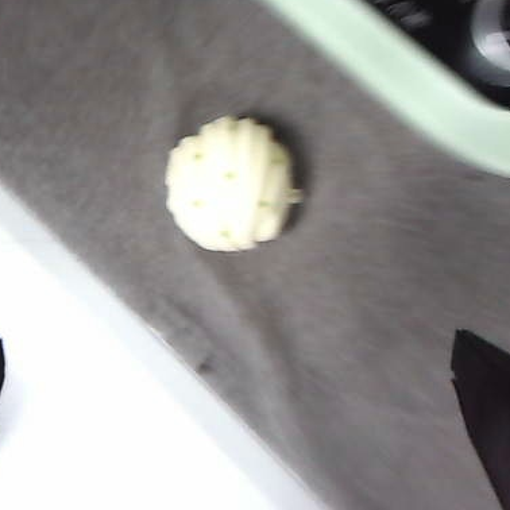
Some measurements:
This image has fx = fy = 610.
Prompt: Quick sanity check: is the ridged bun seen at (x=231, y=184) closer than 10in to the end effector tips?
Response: Yes.

